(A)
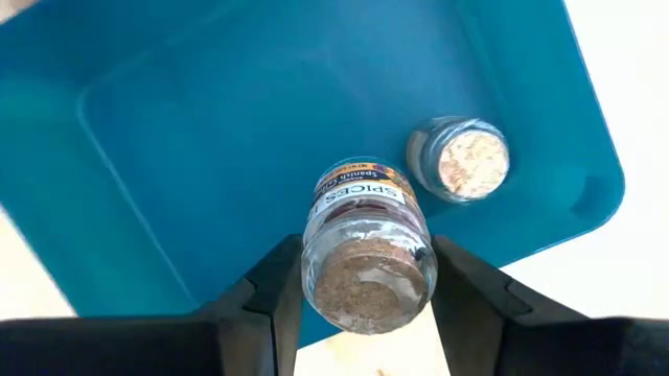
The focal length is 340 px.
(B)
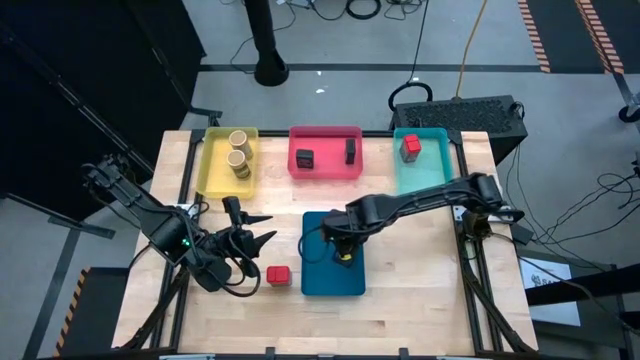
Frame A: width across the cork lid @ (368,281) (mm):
29
